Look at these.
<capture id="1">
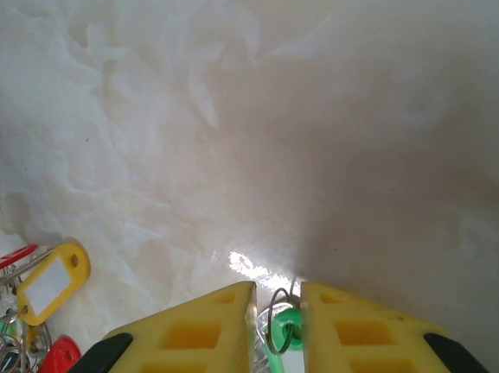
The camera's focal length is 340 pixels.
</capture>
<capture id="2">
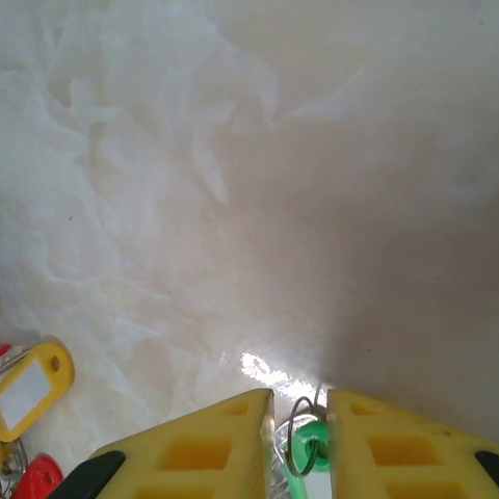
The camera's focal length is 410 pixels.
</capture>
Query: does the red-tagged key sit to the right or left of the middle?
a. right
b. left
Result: b. left
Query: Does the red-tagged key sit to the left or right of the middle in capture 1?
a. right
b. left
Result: b. left
